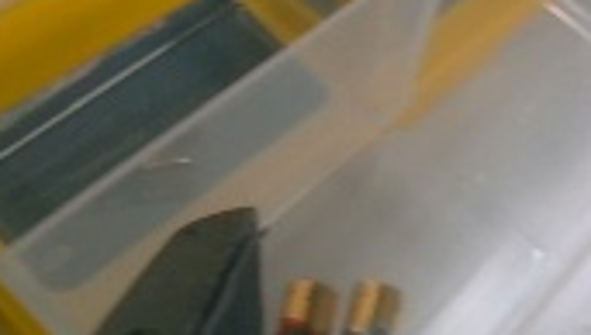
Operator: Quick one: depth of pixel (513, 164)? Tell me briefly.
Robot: The camera sees pixel (513, 164) at a depth of 10.1 inches.
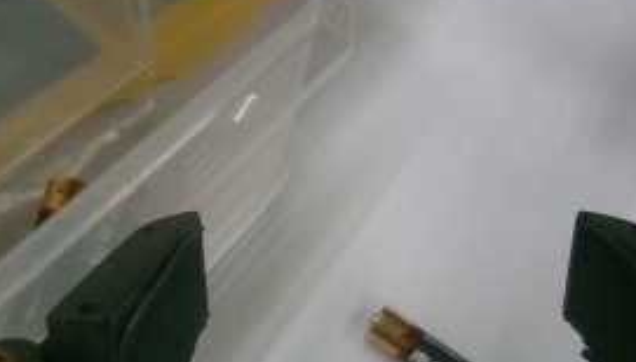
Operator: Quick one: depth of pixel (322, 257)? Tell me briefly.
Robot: The camera sees pixel (322, 257) at a depth of 8.1 inches.
